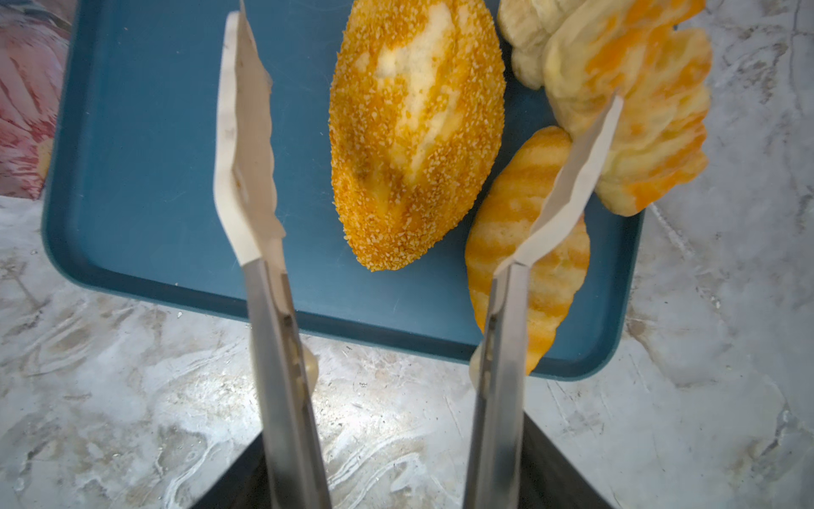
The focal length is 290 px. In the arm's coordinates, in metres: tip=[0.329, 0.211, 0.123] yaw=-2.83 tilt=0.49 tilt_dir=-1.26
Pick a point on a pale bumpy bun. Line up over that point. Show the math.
Pale bumpy bun: at (419, 85)
Where the gripper would land: (398, 335)
Gap right in the picture ≈ 0.010 m
Gap up in the picture ≈ 0.124 m
Picture right, in the arm's axes = (cos(yaw), sin(yaw)) = (cos(-2.83), sin(-2.83)) = (-0.952, -0.307)
Picture up, in the arm's axes = (-sin(yaw), cos(yaw)) = (0.307, -0.952)
Move = gap right × picture right + gap up × picture up = 0.010 × (-0.952, -0.307) + 0.124 × (0.307, -0.952) = (0.029, -0.121) m
Goal = tip + move = (0.329, 0.211) + (0.029, -0.121) = (0.358, 0.090) m
Distance to move = √(0.029² + (-0.121)²) = 0.124 m
Lined up already (within 0.02 m)? 0.124 ≥ 0.02, so no
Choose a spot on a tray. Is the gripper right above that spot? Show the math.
Tray: at (134, 237)
Where the gripper would land: (398, 335)
Gap right in the picture ≈ -0.176 m
Gap up in the picture ≈ 0.064 m
Picture right, in the arm's axes = (cos(yaw), sin(yaw)) = (cos(-2.83), sin(-2.83)) = (-0.952, -0.307)
Picture up, in the arm's axes = (-sin(yaw), cos(yaw)) = (0.307, -0.952)
Move = gap right × picture right + gap up × picture up = -0.176 × (-0.952, -0.307) + 0.064 × (0.307, -0.952) = (0.187, -0.007) m
Goal = tip + move = (0.329, 0.211) + (0.187, -0.007) = (0.516, 0.204) m
Distance to move = √(0.187² + (-0.007)²) = 0.187 m
Lined up (within 0.02 m)? 0.187 ≥ 0.02, so no
